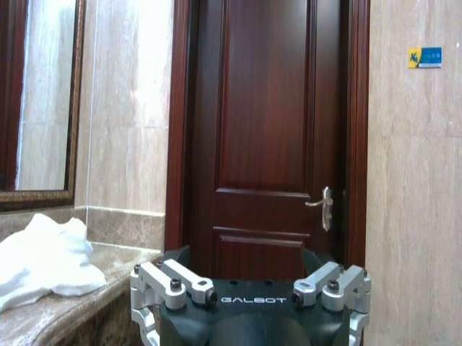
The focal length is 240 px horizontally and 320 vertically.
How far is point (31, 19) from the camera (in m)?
1.13
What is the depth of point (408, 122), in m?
0.93
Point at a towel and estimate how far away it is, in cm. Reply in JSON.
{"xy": [43, 255], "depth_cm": 59.3}
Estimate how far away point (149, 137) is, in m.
1.05
